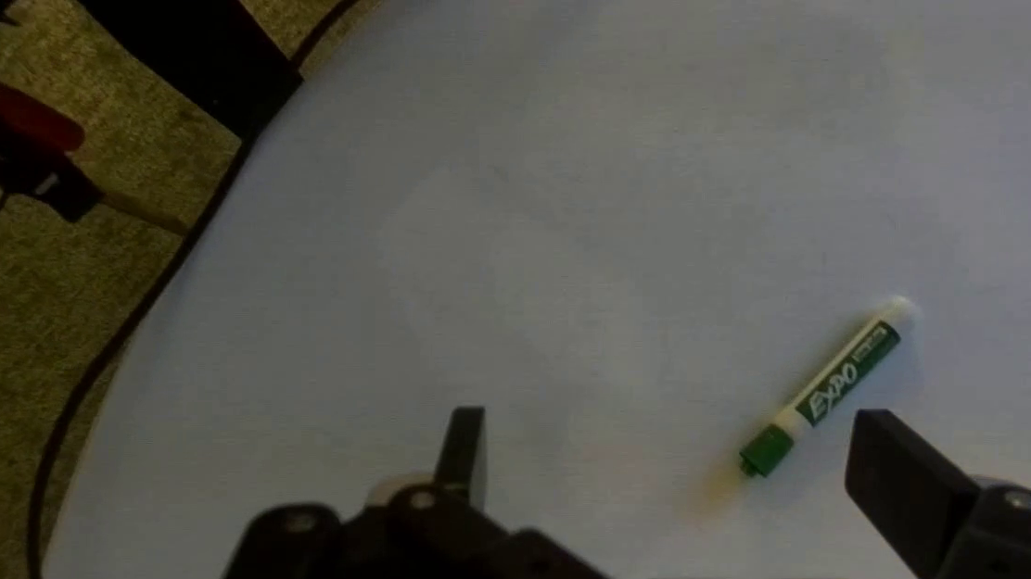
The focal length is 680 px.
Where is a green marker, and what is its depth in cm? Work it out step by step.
Location: (886, 327)
Edges: (744, 472), (912, 304)
Size in the image = √((912 − 744)² + (472 − 304)²) = 238 px
Actual size ≈ 13.0 cm
Distance from the camera = focal length × actual size ÷ size in the image = 680 × 13.0 ÷ 238 = 37.1 cm
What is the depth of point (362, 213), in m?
0.377
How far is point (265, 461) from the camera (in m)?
0.369
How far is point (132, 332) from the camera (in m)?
0.370
